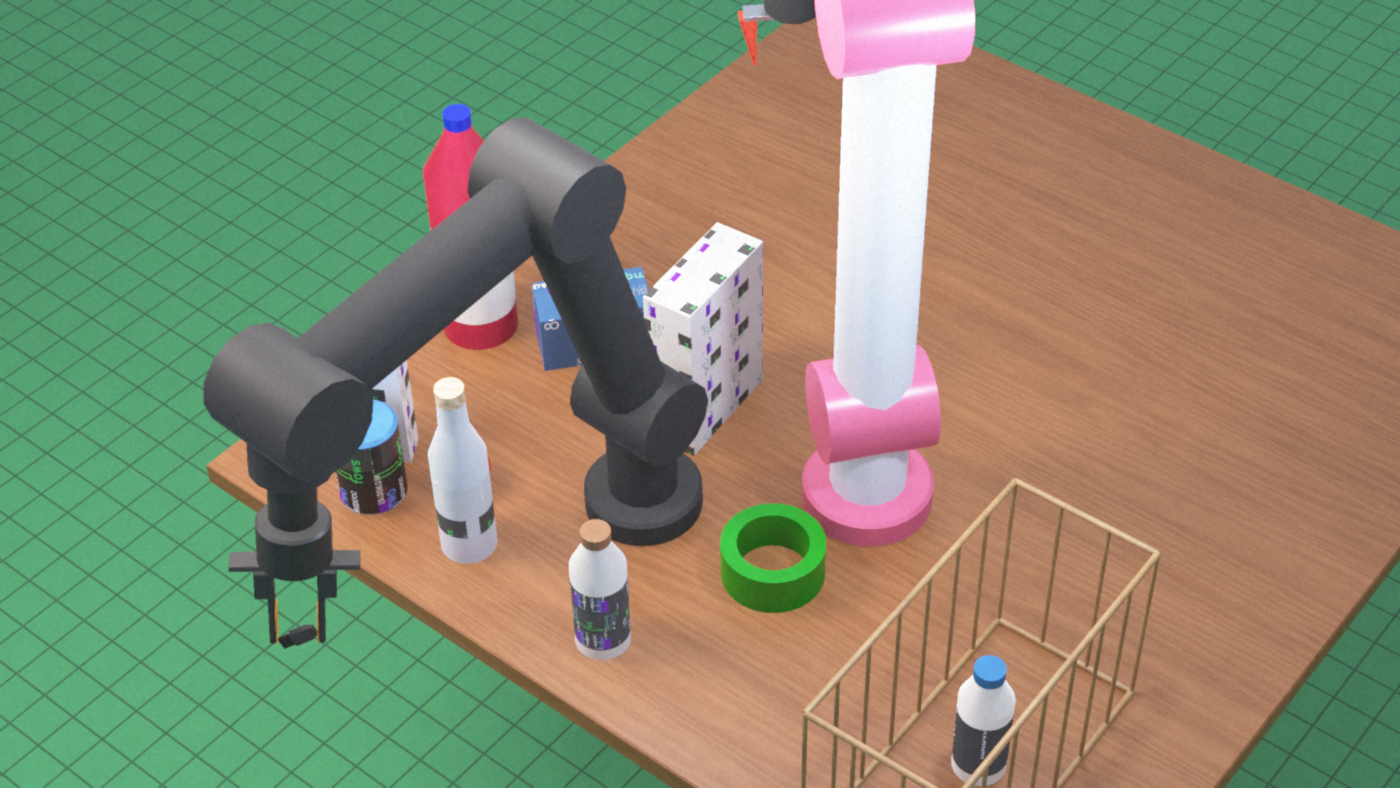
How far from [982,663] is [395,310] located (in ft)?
2.085

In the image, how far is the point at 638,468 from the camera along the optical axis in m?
2.341

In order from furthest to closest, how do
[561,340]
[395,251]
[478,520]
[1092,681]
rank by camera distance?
[395,251]
[561,340]
[478,520]
[1092,681]

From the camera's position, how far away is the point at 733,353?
2467mm

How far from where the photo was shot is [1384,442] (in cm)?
248.2

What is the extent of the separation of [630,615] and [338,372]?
0.570 meters

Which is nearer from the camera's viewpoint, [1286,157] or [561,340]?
[561,340]

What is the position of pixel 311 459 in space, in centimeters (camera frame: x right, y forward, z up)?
(-32.3, 186.9, -5.4)

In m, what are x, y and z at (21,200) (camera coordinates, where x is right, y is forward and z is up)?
(-1.140, 3.783, 0.325)

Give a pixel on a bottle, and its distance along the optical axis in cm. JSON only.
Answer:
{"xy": [460, 479], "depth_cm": 228.7}

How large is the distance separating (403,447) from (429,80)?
1663mm

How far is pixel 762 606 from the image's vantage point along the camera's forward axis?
2.317 m

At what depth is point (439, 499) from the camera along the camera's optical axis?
2320 mm

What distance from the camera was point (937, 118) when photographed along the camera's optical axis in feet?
9.532

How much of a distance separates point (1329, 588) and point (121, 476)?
1.805m

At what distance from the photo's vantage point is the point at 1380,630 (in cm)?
308.0

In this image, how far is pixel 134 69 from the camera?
13.254ft

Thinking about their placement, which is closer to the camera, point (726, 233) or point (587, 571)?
point (587, 571)
